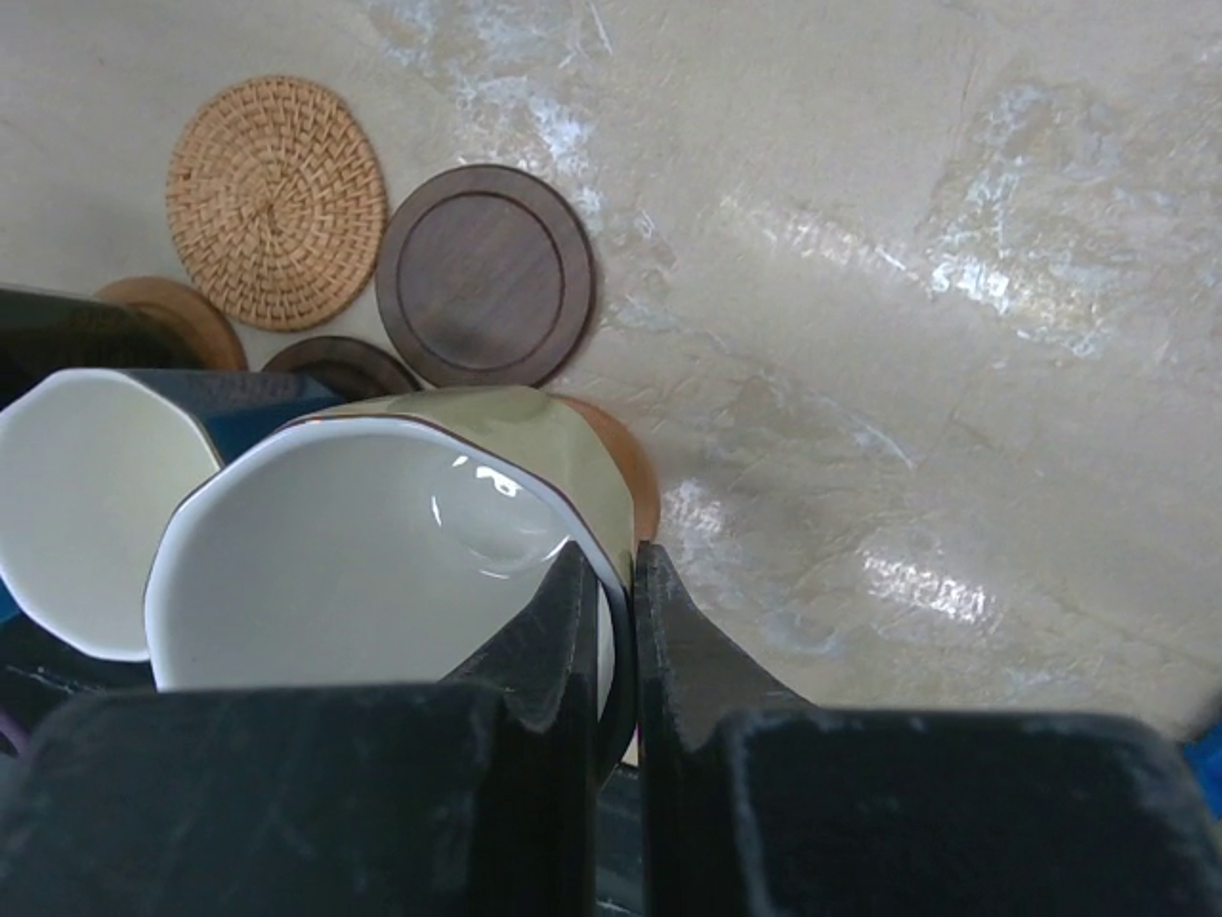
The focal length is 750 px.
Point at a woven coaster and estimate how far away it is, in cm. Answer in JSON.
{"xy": [273, 190], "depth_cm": 30.2}
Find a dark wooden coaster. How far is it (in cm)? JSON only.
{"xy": [485, 258], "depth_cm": 29.1}
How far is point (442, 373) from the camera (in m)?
0.302
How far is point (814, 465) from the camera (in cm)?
28.6
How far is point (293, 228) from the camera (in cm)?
30.3
